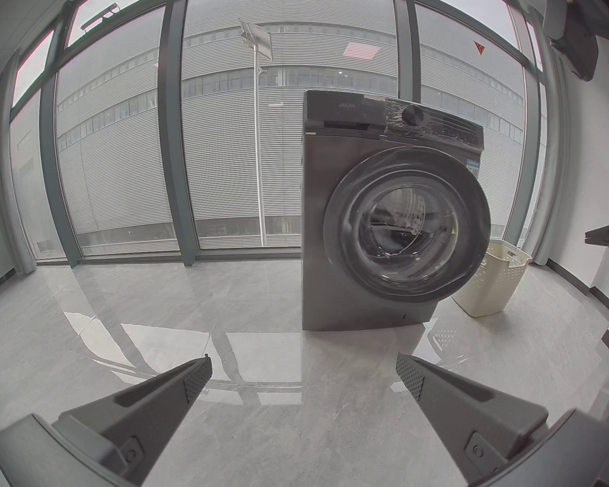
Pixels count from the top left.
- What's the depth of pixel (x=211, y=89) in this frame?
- ~972 millimetres
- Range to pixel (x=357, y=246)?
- ~590 millimetres
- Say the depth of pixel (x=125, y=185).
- ~1108 millimetres
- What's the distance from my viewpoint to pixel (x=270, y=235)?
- ~1382 millimetres
